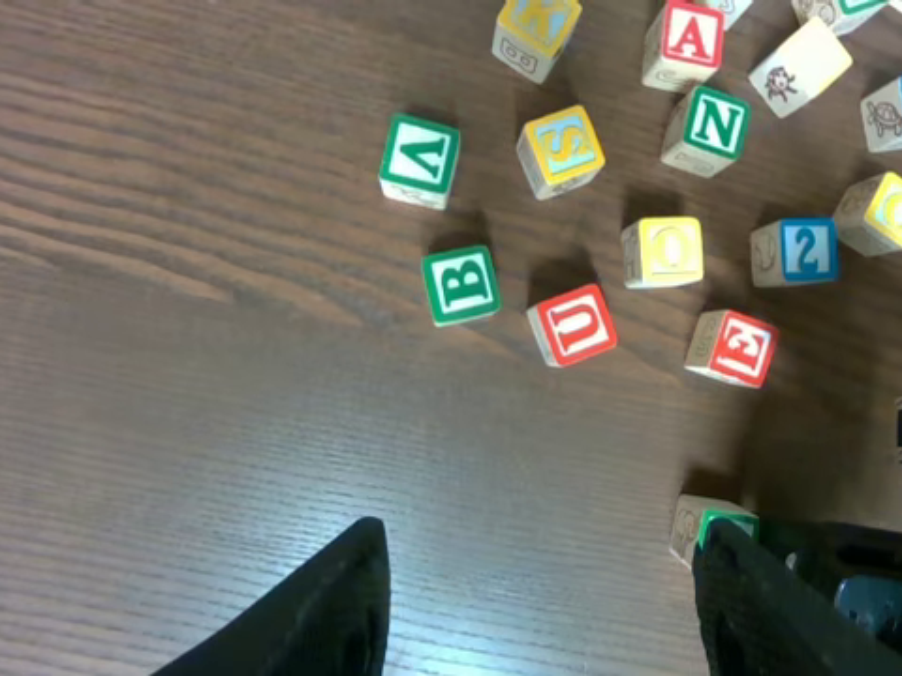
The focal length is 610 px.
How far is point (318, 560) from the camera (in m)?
0.08
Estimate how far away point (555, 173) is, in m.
0.27
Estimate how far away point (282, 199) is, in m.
0.28
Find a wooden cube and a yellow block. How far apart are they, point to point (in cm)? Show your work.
Wooden cube: at (807, 62), depth ≈ 29.5 cm
Yellow block: at (899, 209), depth ≈ 30.2 cm
Gap in the image plane ≈ 8.5 cm
Depth gap = 30.2 - 29.5 = 0.7 cm
Straight-line distance = sqrt(gap in the image plane^2 + depth gap^2) = sqrt(8.5^2 + 0.7^2) = 8.5 cm
